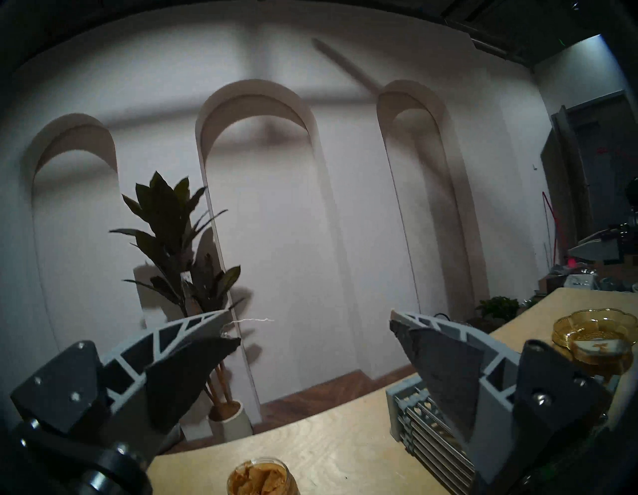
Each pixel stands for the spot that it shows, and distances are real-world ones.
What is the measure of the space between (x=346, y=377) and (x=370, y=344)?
0.334 meters

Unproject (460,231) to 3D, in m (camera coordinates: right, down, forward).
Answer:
(1.371, -0.132, 2.159)

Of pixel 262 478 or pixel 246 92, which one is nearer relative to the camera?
pixel 262 478

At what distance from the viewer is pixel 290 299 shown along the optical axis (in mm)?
1710

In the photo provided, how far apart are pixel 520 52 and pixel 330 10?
315.2cm

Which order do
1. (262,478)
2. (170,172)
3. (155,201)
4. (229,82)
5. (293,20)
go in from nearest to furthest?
(262,478) → (155,201) → (170,172) → (229,82) → (293,20)

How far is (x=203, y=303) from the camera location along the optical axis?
1.270 m

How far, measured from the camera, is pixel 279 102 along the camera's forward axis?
1.742m

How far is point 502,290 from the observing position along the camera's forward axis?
2028 mm

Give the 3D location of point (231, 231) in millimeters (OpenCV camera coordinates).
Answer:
(-555, -95, 1622)

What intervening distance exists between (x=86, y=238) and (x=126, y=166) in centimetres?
55.8

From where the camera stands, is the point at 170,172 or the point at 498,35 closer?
the point at 170,172

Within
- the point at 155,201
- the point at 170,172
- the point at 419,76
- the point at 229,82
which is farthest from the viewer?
the point at 419,76

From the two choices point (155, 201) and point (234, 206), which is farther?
point (234, 206)

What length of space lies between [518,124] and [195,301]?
12.954ft

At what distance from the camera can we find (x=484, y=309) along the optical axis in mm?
1823

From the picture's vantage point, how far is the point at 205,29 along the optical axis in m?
1.426

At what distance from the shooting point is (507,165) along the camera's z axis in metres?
2.140

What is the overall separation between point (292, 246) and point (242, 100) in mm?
1119

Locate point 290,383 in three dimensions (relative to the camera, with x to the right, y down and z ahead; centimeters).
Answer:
(-16.8, 99.7, 168.4)

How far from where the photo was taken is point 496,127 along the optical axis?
2.143 metres

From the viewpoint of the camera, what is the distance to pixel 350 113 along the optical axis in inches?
66.61

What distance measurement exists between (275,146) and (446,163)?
158.1cm
